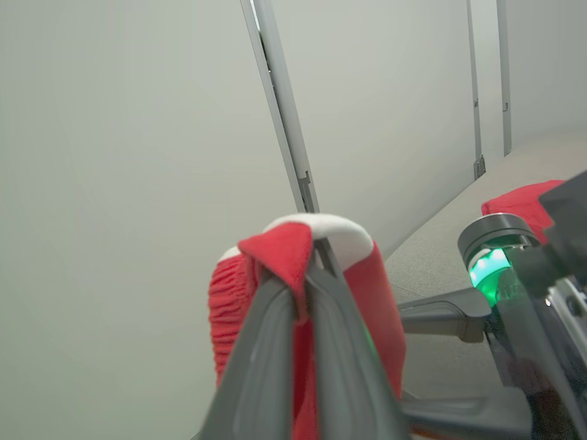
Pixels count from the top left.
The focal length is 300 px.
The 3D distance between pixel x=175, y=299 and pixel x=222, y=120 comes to 37.5 cm.
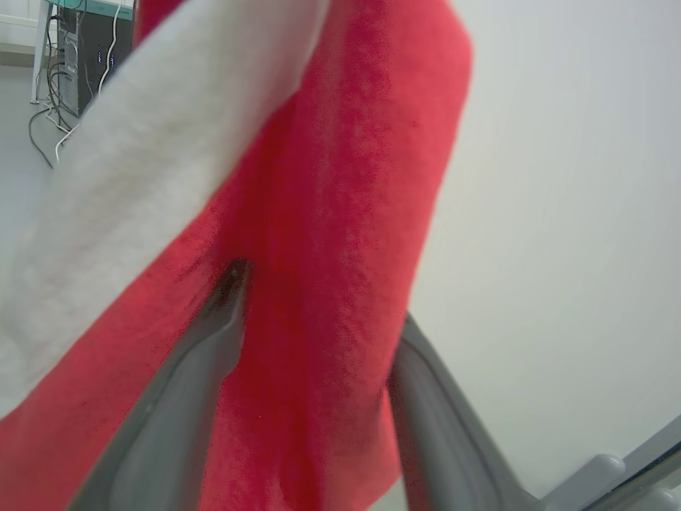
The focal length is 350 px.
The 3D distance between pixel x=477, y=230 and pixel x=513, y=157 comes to 11.5 cm.
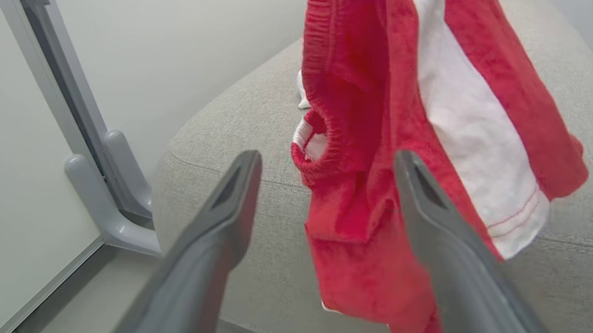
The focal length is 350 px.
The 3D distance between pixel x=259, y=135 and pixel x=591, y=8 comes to 133.1 cm.
